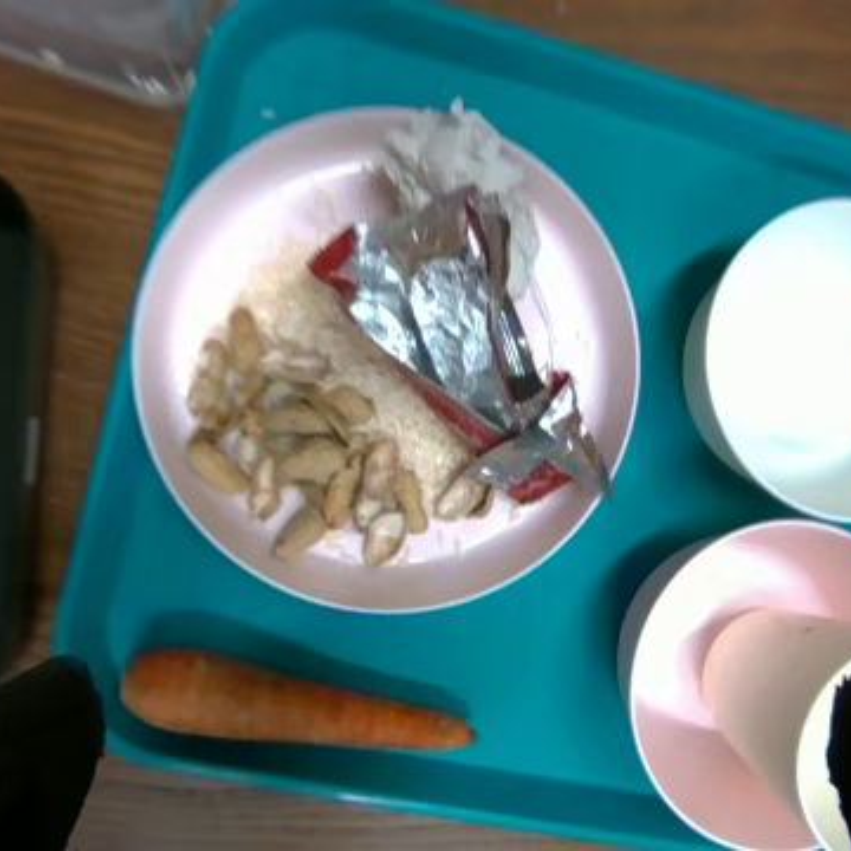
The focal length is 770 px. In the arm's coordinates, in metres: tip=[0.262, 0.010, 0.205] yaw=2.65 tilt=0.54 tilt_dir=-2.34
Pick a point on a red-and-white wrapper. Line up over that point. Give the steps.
Red-and-white wrapper: at (414, 268)
Going straight down, the gripper lands at: (380, 548)
Gap right in the image ≈ 0.008 m
Gap up in the image ≈ 0.096 m
Image right, in the arm's axes = (cos(yaw), sin(yaw)) = (cos(2.65), sin(2.65)) = (-0.882, 0.472)
Image up, in the arm's axes = (-sin(yaw), cos(yaw)) = (-0.472, -0.882)
Move = gap right · image right + gap up · image up = 0.008 · (-0.882, 0.472) + 0.096 · (-0.472, -0.882) = (-0.052, -0.081) m
Target = tip + move = (0.262, 0.010) + (-0.052, -0.081) = (0.210, -0.071) m
Distance to move = √((-0.052)² + (-0.081)²) = 0.096 m
Lined up before moving (within 0.02 m)? 0.096 ≥ 0.02, so no
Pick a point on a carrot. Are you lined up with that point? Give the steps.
Carrot: at (195, 693)
Going straight down, the gripper lands at: (380, 548)
Gap right in the image ≈ -0.064 m
Gap up in the image ≈ -0.049 m
Image right, in the arm's axes = (cos(yaw), sin(yaw)) = (cos(2.65), sin(2.65)) = (-0.882, 0.472)
Image up, in the arm's axes = (-sin(yaw), cos(yaw)) = (-0.472, -0.882)
Move = gap right · image right + gap up · image up = -0.064 · (-0.882, 0.472) + (-0.049) · (-0.472, -0.882) = (0.080, 0.013) m
Target = tip + move = (0.262, 0.010) + (0.080, 0.013) = (0.342, 0.023) m
Distance to move = √(0.080² + 0.013²) = 0.081 m
Lined up (within 0.02 m)? 0.081 ≥ 0.02, so no
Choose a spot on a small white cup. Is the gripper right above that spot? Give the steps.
Small white cup: at (840, 339)
Going straight down, the gripper lands at: (380, 548)
Gap right in the image ≈ 0.194 m
Gap up in the image ≈ 0.087 m
Image right, in the arm's axes = (cos(yaw), sin(yaw)) = (cos(2.65), sin(2.65)) = (-0.882, 0.472)
Image up, in the arm's axes = (-sin(yaw), cos(yaw)) = (-0.472, -0.882)
Move = gap right · image right + gap up · image up = 0.194 · (-0.882, 0.472) + 0.087 · (-0.472, -0.882) = (-0.212, 0.015) m
Target = tip + move = (0.262, 0.010) + (-0.212, 0.015) = (0.050, 0.025) m
Distance to move = √((-0.212)² + 0.015²) = 0.213 m
Lined up (within 0.02 m)? 0.213 ≥ 0.02, so no
